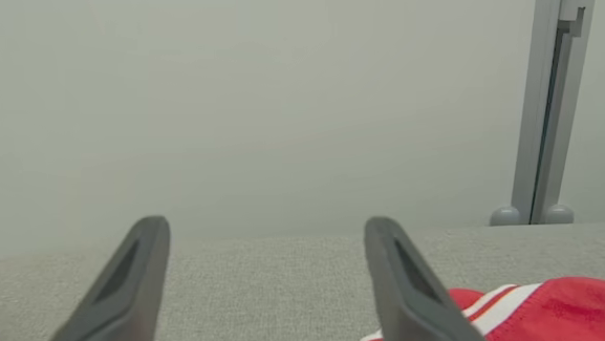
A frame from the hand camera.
From where the camera is, is point (x=340, y=208) the more distant one compared to point (x=186, y=289)?
(A) Yes
(B) No
=> (A) Yes
distance from camera to point (x=417, y=182)?
(A) 354 mm
(B) 714 mm
(C) 503 mm
=> (B) 714 mm
Can you tell how far the wall seen at (x=239, y=44) is from the camera?
(A) 5031 mm
(B) 653 mm
(C) 1289 mm
(D) 2547 mm
=> (B) 653 mm
